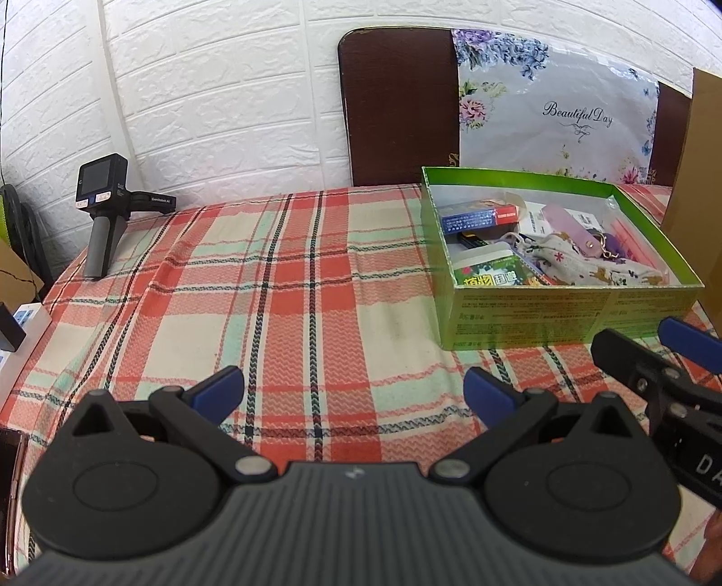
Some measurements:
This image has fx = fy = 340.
Need the farther of the green packet @ x=492, y=275 and the floral bag @ x=555, y=117 from the camera. -> floral bag
Work out which of the grip @ x=102, y=212 and the plaid tablecloth @ x=280, y=293 is closer to the camera. -> plaid tablecloth
How far off is the dark board @ x=397, y=108 from whoever took this picture (centimeters)? Just the number. -> 43.4
What's the distance to the open green box @ x=564, y=311 from the camera position (centimeters)? Just the number. -> 21.6
How far away does point x=267, y=109 sit from the point where this was shot (centimeters)? Just the number. -> 44.0
In this picture, how far from the camera is point x=211, y=168 (centimeters)? Just the number. -> 49.1
distance camera the floral cloth pouch @ x=582, y=262
Report lengths in centimeters. Just the number. -> 24.0
